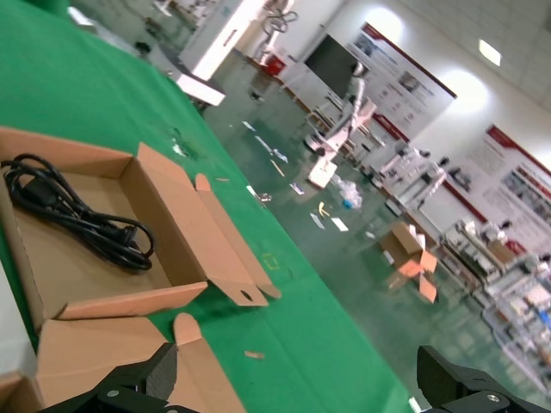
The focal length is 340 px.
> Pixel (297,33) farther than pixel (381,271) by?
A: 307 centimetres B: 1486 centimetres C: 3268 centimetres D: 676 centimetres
A
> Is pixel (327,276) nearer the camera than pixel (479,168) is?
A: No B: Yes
B
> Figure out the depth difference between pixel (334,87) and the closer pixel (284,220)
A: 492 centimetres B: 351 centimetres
B
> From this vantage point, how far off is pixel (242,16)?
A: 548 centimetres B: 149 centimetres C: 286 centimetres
C
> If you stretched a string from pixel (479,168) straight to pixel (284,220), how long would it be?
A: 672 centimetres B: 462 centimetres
B
